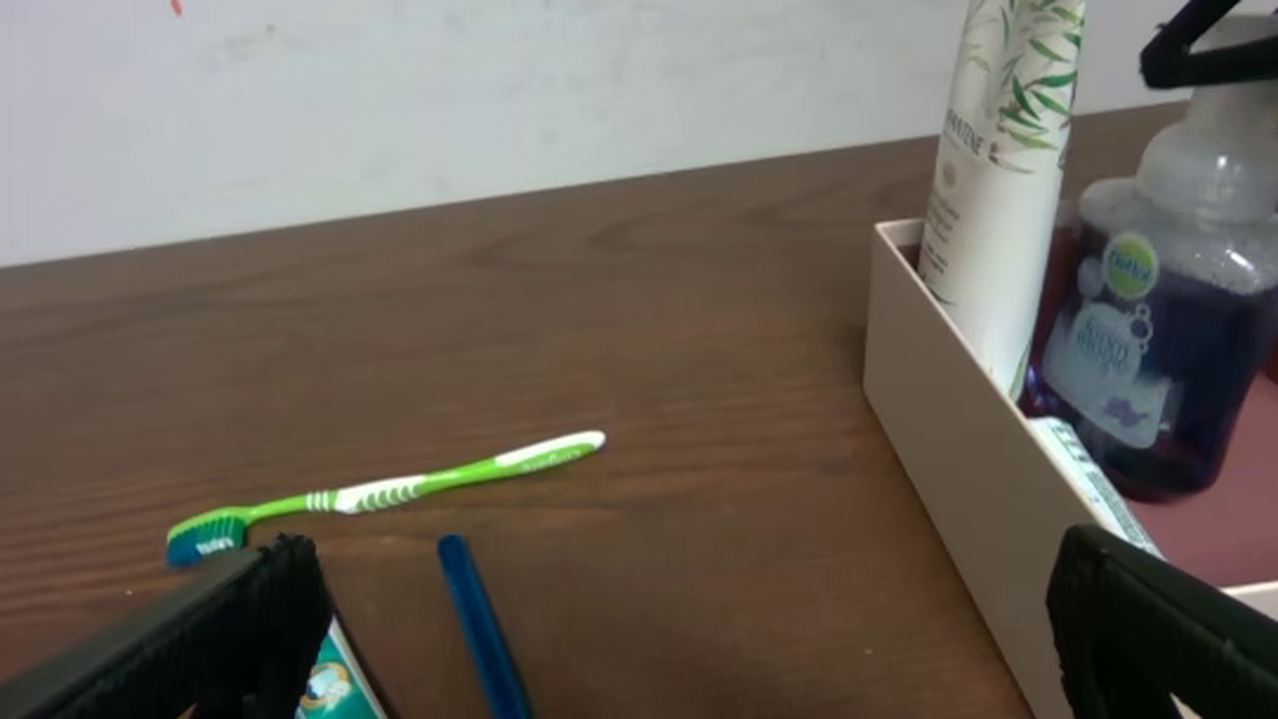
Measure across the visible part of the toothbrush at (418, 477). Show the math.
True span ≈ 18.0 cm
Edge pixels: (167, 547), (590, 431)
Apparent span = √((590 - 167)² + (547 - 431)²) = 439 px
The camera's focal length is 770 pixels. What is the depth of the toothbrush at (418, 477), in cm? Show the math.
Depth = focal length · true span / apparent span = 770 · 18.0 / 439 = 31.6 cm
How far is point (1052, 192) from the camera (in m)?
0.254
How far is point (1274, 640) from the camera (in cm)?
6.4
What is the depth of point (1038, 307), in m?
0.309
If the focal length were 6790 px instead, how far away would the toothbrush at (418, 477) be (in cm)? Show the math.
Depth = focal length · true span / apparent span = 6790 · 18.0 / 439 = 278.4 cm
